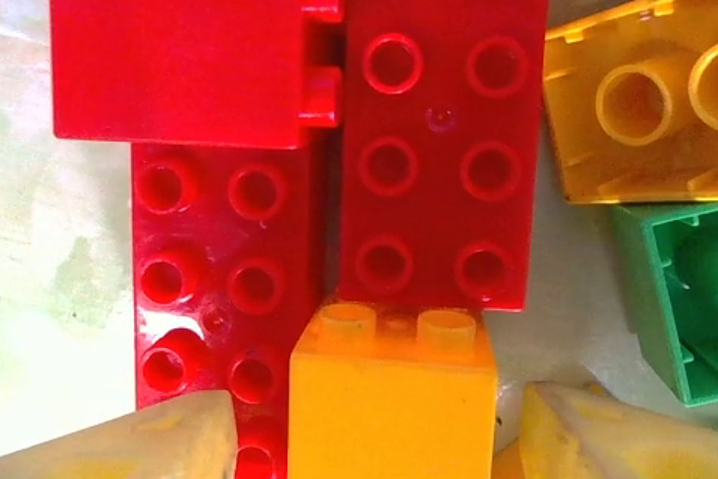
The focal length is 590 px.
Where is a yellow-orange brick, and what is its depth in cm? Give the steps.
Location: (393, 410)
Endpoints: (290, 421), (494, 426)
Apparent span = sqrt((494 - 290)^2 + (426 - 421)^2) = 204 px
Physical span: about 3.1 cm
Distance from the camera = focal length * physical span / apparent span = 590 * 3.1 / 204 = 9.0 cm
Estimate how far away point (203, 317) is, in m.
0.10
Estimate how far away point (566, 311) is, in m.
0.12
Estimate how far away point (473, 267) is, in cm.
9.5
